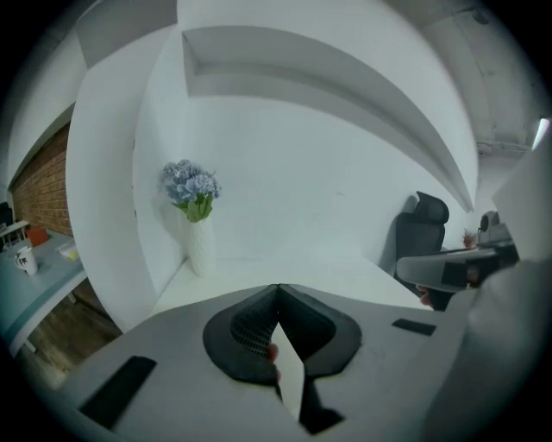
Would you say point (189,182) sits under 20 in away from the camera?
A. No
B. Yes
B
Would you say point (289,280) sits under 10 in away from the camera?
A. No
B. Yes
A
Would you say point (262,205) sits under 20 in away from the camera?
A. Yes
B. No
A
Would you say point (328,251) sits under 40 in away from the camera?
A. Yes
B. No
A
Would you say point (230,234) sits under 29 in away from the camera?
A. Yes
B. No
A
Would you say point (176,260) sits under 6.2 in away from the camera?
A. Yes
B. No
B
